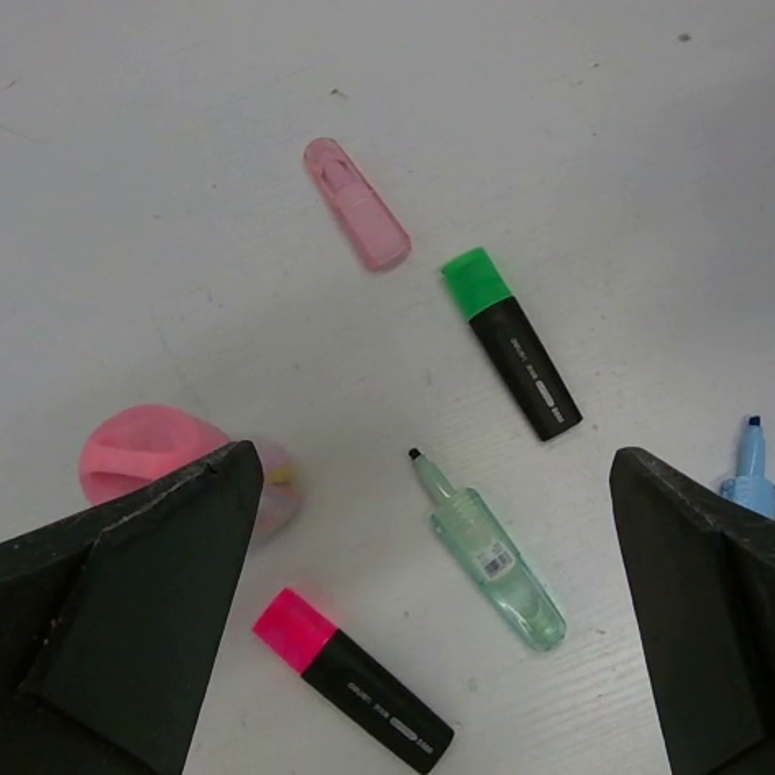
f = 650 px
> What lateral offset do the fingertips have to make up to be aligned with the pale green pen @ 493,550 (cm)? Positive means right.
2.3
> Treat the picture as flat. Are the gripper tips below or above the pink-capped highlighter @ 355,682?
above
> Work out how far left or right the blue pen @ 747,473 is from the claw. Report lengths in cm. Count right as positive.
14.8
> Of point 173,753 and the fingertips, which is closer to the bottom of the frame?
point 173,753
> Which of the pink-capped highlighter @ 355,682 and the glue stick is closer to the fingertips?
glue stick
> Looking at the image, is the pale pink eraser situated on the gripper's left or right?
left
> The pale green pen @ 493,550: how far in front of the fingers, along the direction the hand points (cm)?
5.2
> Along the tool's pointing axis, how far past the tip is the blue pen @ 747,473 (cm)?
8.6
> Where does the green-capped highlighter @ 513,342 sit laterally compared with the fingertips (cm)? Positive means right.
3.3
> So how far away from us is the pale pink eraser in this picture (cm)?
34.7
